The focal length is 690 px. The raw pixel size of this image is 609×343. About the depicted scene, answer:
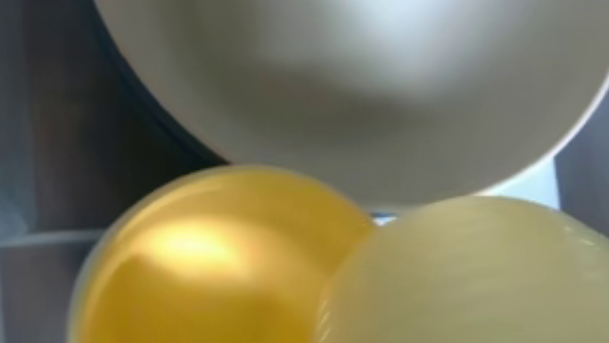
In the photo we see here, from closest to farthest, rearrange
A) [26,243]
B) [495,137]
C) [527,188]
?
[495,137] < [26,243] < [527,188]

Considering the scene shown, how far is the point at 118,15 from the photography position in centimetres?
18.1

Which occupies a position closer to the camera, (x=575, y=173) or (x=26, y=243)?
(x=26, y=243)

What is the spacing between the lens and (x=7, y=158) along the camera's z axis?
25.0 centimetres

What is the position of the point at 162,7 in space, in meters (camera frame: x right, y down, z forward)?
(-0.048, -0.054, 0.233)

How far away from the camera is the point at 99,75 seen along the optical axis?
10.38 inches

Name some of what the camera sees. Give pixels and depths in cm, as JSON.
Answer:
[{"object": "yellow cup", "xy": [186, 339], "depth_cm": 21.0}]

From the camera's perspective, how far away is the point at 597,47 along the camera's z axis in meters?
0.219

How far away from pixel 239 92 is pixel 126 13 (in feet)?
0.221

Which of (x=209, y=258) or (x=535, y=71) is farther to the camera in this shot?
(x=535, y=71)

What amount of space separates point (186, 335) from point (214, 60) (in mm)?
99

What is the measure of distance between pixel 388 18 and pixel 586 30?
0.078 m

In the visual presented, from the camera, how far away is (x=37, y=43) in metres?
0.257

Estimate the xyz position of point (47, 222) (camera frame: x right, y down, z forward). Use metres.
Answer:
(-0.095, 0.019, 0.251)

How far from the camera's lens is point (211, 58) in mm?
250

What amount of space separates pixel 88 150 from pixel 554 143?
16.3 centimetres

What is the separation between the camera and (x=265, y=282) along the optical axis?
209 millimetres

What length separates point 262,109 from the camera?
252 mm
